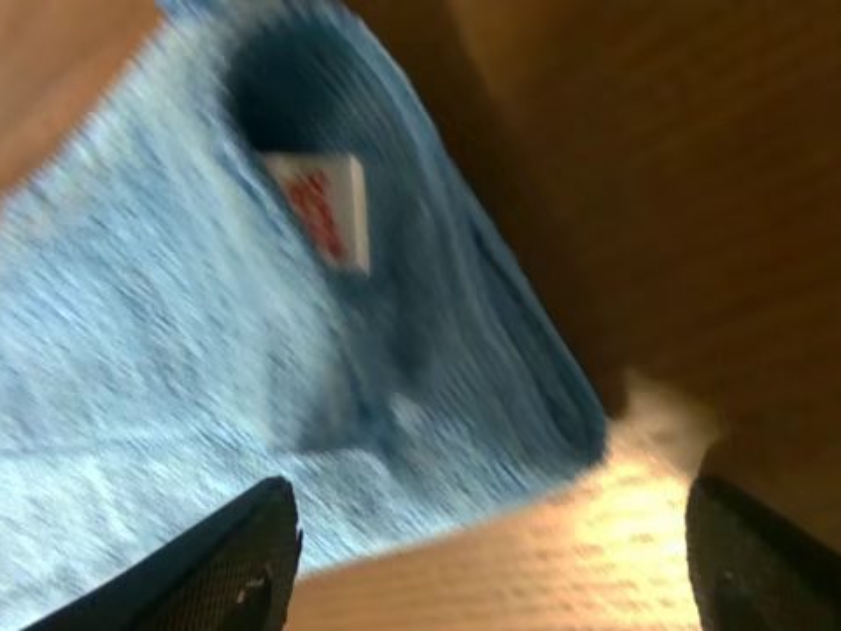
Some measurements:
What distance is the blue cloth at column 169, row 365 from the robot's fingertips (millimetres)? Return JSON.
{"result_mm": 96}
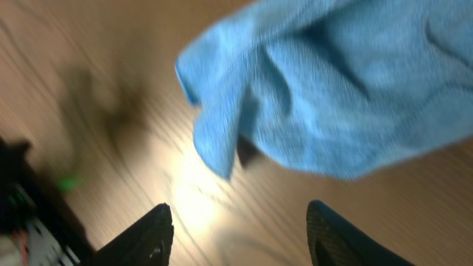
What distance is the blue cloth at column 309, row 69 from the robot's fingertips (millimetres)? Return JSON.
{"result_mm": 145}
